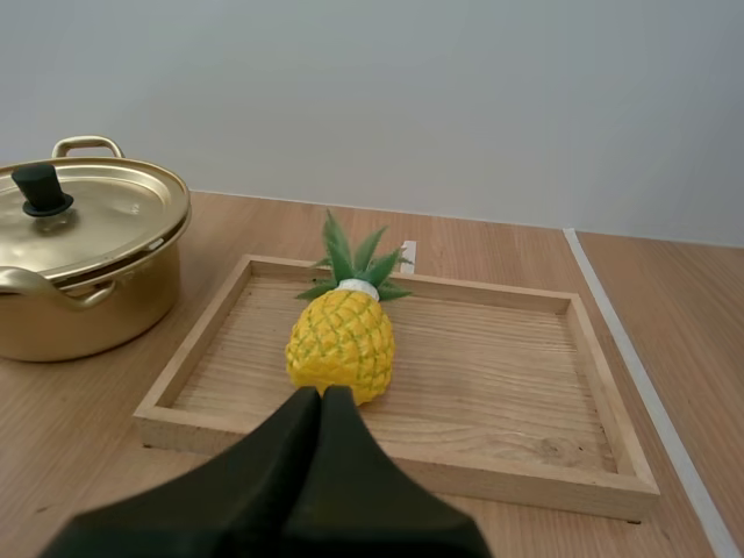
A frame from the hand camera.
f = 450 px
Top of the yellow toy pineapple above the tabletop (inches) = 2.6
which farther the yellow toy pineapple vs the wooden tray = wooden tray
